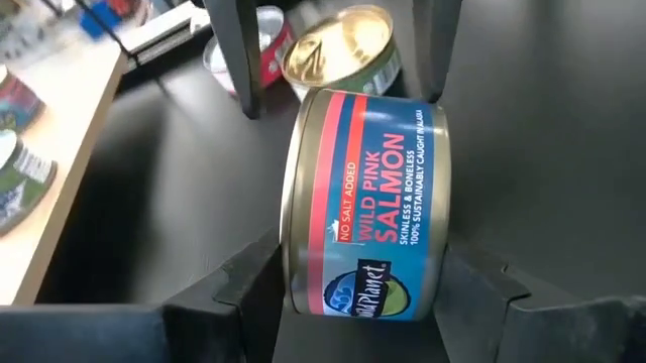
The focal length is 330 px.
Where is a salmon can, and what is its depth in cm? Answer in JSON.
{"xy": [366, 187], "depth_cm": 8.2}
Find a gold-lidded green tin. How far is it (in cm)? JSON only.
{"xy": [27, 171], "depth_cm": 24.1}
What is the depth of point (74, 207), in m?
0.305
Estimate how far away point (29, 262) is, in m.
0.207
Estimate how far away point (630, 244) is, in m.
0.131
